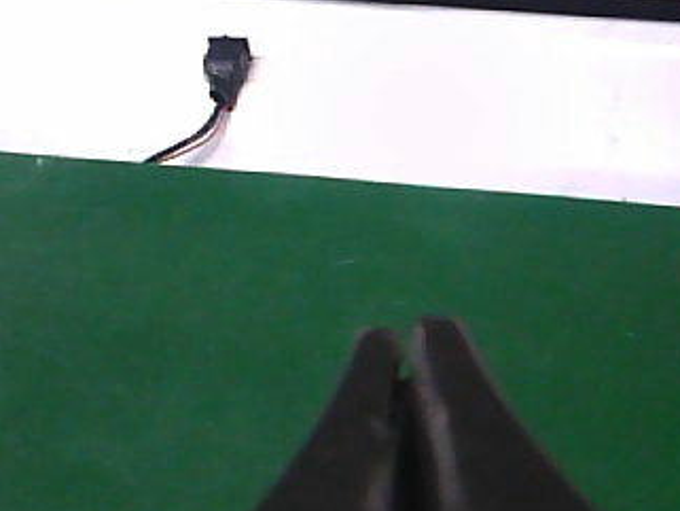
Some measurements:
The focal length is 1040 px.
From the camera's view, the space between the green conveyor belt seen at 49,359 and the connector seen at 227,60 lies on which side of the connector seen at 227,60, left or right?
Left
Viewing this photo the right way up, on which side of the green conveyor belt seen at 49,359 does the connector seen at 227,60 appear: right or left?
Right
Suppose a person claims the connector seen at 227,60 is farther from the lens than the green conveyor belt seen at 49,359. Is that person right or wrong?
Right
